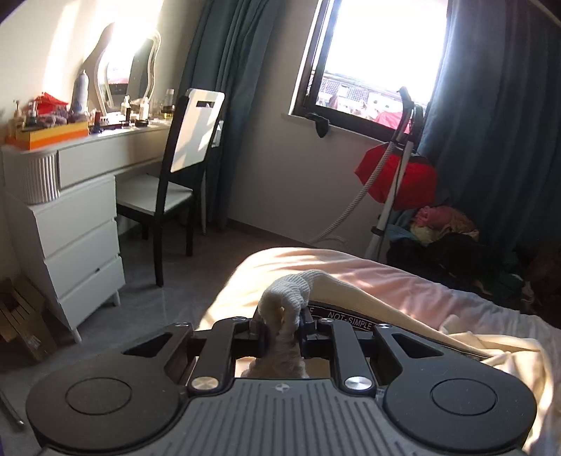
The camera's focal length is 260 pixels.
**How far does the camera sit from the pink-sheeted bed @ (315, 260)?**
approximately 20.4 in

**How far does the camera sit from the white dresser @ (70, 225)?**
approximately 25.9 in

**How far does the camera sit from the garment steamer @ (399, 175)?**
approximately 37.9 in

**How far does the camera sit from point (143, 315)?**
approximately 42.9 in

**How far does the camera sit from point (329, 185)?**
approximately 64.1 in

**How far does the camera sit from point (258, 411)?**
approximately 2.0 in

